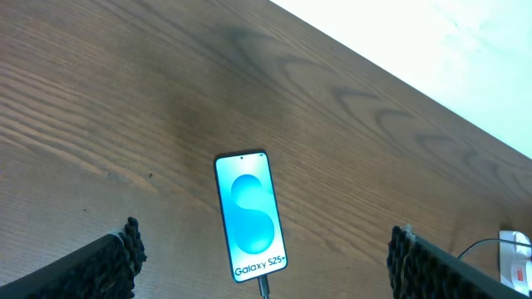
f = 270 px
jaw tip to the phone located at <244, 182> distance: 10 in.
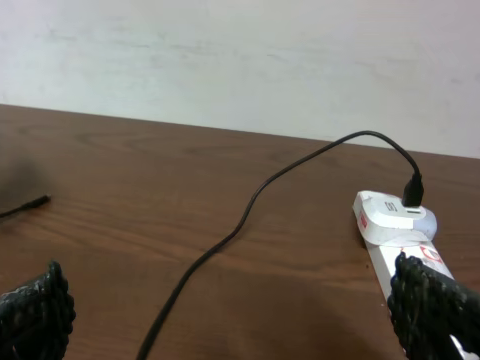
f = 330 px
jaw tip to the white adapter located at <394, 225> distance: 11 in.
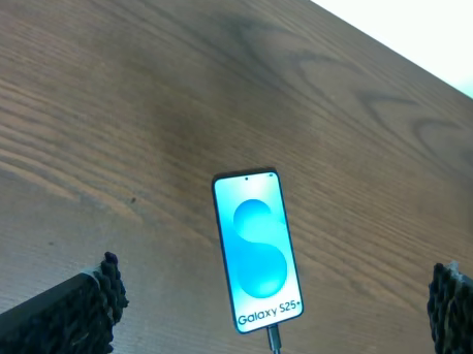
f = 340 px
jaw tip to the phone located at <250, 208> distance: 10 in.
